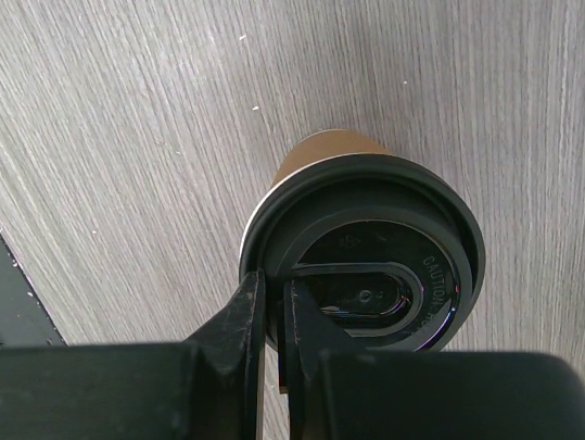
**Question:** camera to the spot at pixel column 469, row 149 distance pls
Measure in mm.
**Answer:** roughly 237 mm

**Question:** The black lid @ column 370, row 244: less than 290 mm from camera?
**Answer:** yes

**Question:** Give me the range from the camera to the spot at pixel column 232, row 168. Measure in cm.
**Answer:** roughly 24.0 cm

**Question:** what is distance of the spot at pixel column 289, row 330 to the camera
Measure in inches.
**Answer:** roughly 3.8 in

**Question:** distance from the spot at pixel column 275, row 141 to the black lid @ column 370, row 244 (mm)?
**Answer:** roughly 114 mm

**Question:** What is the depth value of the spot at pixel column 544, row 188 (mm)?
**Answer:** roughly 248 mm

